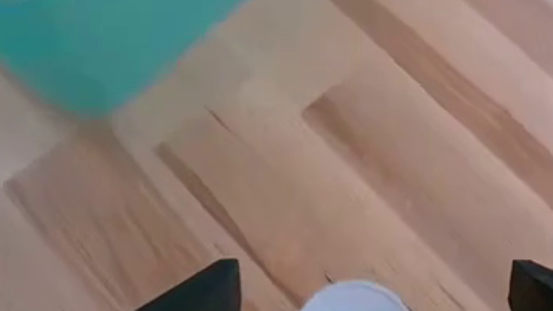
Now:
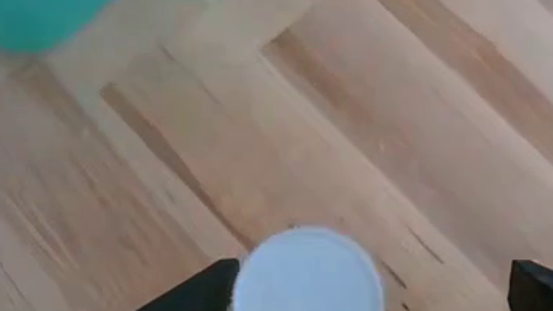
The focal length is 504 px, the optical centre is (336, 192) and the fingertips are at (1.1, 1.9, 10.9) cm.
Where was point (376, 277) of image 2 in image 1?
out of view
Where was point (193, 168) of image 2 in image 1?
[239, 223]
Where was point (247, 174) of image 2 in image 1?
[287, 227]
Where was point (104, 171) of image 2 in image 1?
[158, 224]
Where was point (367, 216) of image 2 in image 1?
[396, 266]
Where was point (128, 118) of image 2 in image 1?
[180, 176]
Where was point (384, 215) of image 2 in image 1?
[411, 266]
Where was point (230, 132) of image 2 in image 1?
[272, 189]
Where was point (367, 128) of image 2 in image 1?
[395, 185]
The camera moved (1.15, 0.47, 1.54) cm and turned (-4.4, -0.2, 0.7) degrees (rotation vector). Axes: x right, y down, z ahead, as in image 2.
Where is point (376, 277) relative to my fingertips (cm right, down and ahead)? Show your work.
Same point in image 1: out of view, so can't triangulate
Estimated depth: about 8.8 cm
Right of the camera = (x - centre x) * depth / focal length = (376 - 336) * 8.8 / 504 = 0.7 cm
Down from the camera = (y - centre y) * depth / focal length = (277 - 192) * 8.8 / 504 = 1.5 cm
Offset = (right, down, depth) - fingertips = (0.7, 1.5, 8.8) - (1.1, 1.9, 10.9) = (-0.4, -0.4, -2.1) cm
Between the fingers? maybe
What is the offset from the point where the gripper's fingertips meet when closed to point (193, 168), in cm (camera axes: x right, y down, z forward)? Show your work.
Same point in image 1: (239, 223)
Lens distortion: small
Corrected for the turn = (239, 223) rotated by (4.4, 0.2, -0.7) degrees = (241, 185)
Disparity in x = 241 - 193 = 48 px
Pixels from centre = 241 - 336 = -95 px
Depth = (focal length * move right - pixels from centre * move ahead) / disparity = (504 * 1.15 - (-95) * 1.54) / 48 = (579.6 - (-146.3)) / 48 = 725.9 / 48 = 15.1 cm
Right of the camera = (x - centre x) * depth / focal length = (193 - 336) * 15.1 / 504 = -4.3 cm
Down from the camera = (y - centre y) * depth / focal length = (168 - 192) * 15.1 / 504 = -0.7 cm
Offset = (right, down, depth) - fingertips = (-4.3, -0.7, 15.1) - (1.1, 1.9, 10.9) = (-5.4, -2.6, 4.2) cm
Between the fingers? no
